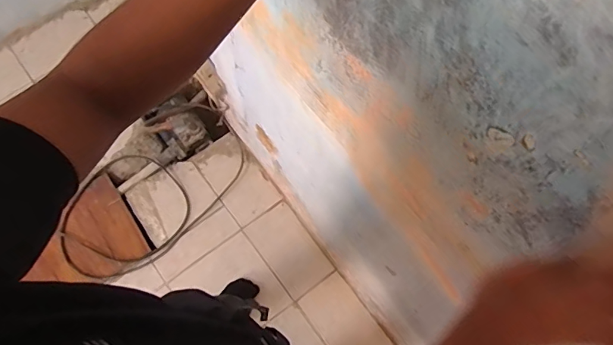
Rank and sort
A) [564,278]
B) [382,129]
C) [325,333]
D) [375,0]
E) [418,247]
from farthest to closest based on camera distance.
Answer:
1. [325,333]
2. [418,247]
3. [382,129]
4. [375,0]
5. [564,278]

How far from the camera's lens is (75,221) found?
155.4cm

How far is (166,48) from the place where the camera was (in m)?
0.367

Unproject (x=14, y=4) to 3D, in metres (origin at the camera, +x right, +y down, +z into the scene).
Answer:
(-1.014, -0.584, 1.596)

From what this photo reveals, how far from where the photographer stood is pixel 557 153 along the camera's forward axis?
0.318m

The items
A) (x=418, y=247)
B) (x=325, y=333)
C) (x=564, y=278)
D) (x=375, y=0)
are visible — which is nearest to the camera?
(x=564, y=278)

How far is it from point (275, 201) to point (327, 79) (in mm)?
985

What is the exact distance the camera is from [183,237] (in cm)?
153.9

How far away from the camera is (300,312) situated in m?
1.477

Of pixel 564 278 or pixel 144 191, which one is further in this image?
pixel 144 191

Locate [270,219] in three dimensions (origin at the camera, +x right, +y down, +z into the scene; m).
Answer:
(-0.122, 0.160, 1.557)

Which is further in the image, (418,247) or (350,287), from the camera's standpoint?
(350,287)

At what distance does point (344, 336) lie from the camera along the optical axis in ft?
4.689

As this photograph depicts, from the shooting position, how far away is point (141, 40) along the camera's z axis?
0.362 metres

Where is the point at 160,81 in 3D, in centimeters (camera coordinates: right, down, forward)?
(-12.0, -7.5, 37.9)

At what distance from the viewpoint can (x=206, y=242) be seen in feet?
5.044

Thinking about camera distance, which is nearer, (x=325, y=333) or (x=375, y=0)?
(x=375, y=0)

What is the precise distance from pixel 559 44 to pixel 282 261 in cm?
133.6

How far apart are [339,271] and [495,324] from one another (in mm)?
1160

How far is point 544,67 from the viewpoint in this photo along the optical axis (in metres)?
0.281

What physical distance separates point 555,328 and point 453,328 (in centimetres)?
7.7

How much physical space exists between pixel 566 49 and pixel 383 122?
29.4 cm

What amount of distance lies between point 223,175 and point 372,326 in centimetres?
69.9
